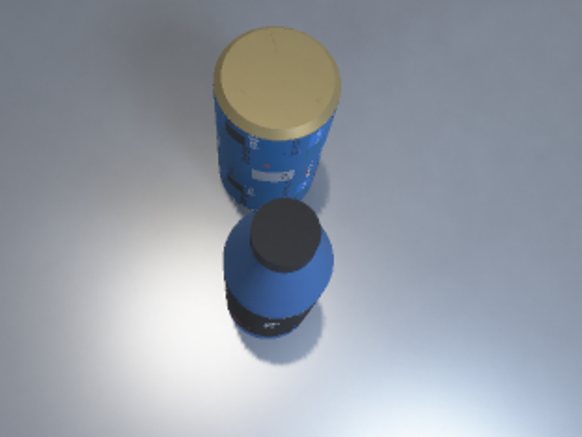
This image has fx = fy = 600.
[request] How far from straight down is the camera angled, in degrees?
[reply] about 19 deg
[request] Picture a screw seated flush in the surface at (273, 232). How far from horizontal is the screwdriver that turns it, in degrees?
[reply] about 90 deg
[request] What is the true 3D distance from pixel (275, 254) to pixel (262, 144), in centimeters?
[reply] about 7.9 cm
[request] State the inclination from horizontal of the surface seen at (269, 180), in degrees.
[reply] about 90 deg
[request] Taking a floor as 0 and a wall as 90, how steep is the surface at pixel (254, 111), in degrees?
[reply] about 1 deg
